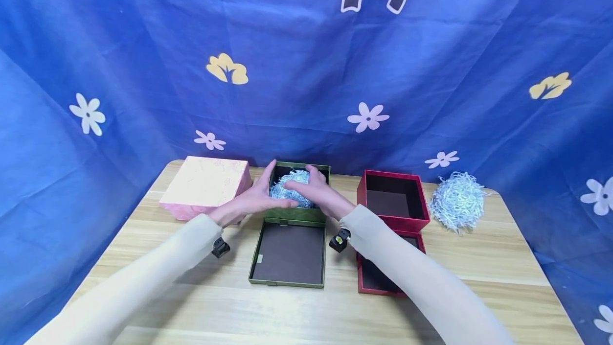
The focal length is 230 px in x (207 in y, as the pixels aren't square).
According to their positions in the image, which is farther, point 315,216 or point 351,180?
point 351,180

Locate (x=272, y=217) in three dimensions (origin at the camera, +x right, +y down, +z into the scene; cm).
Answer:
(-7.9, 11.6, 54.3)

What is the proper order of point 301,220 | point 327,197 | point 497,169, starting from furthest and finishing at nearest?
1. point 497,169
2. point 301,220
3. point 327,197

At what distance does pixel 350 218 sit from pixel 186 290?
370 millimetres

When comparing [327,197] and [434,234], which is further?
[434,234]

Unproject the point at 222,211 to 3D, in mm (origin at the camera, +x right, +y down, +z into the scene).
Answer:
(-152, 79, 426)

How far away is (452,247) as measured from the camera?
573 millimetres

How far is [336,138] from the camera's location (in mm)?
551

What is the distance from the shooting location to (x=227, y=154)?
64.3 cm

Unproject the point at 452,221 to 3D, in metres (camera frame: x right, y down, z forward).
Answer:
(0.377, 0.140, 0.576)

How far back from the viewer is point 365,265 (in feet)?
1.556

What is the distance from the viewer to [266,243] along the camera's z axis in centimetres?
54.3

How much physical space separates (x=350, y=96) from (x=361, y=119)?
0.190 feet

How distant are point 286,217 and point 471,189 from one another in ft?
1.536

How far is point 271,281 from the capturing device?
1.518ft

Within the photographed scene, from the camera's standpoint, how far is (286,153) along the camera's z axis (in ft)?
2.024

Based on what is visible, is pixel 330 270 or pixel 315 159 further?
pixel 315 159

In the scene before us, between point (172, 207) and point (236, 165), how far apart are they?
0.536 feet

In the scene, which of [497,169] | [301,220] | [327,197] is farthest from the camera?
[497,169]

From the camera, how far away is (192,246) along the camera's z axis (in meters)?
0.394

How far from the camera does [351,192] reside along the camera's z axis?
2.203 feet

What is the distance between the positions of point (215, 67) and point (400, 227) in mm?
534

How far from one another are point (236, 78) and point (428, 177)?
0.592 m
